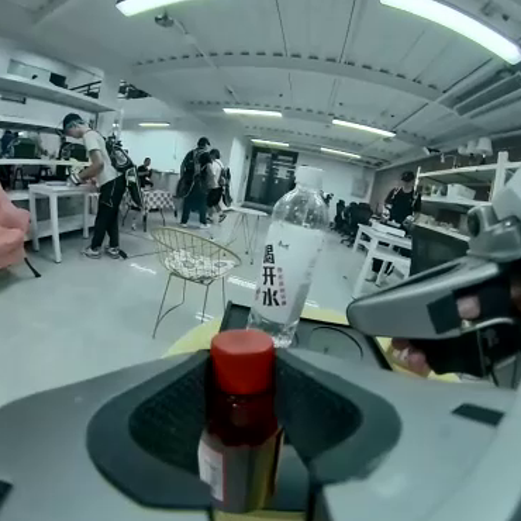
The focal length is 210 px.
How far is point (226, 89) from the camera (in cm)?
374.0
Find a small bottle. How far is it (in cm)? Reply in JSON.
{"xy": [296, 234], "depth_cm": 20.2}
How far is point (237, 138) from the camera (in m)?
4.808
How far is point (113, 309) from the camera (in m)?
1.457
